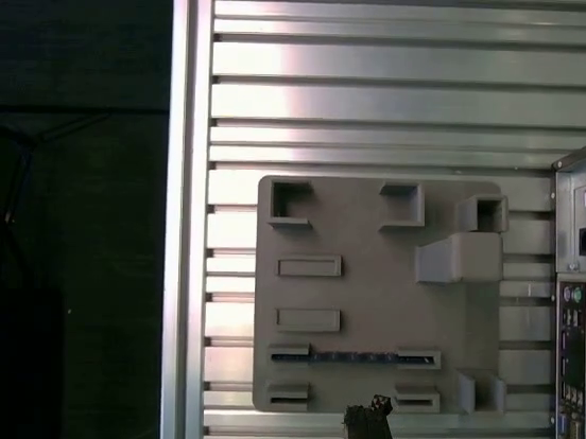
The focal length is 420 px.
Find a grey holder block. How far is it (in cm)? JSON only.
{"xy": [470, 255], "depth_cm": 23.6}
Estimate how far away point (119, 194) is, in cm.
121.4
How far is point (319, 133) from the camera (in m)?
0.38
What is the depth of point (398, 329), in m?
0.37
